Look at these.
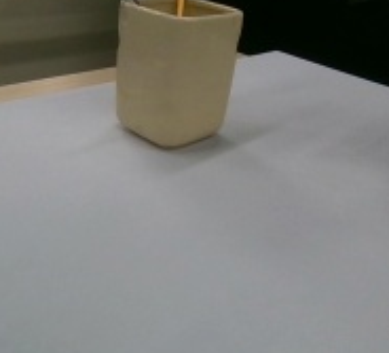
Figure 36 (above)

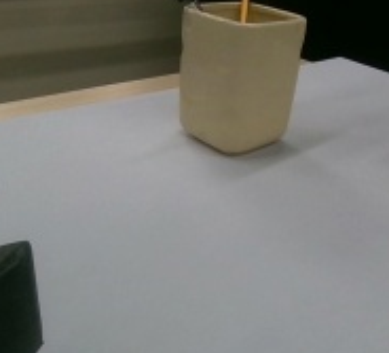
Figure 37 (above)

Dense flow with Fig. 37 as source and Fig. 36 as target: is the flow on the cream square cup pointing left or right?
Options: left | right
left
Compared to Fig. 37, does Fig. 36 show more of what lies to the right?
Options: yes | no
yes
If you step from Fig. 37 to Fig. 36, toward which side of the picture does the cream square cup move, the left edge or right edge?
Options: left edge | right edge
left edge
